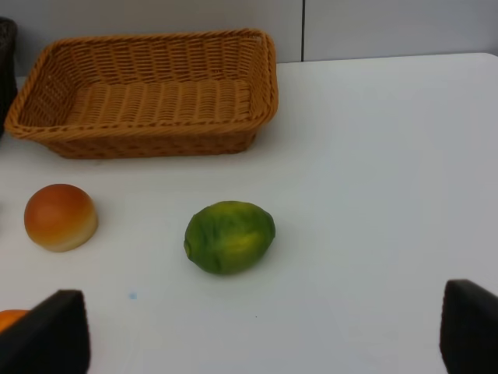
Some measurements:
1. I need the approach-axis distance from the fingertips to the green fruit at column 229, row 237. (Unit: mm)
254
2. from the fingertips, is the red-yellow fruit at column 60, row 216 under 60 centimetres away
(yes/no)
Yes.
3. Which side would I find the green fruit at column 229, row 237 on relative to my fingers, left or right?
left
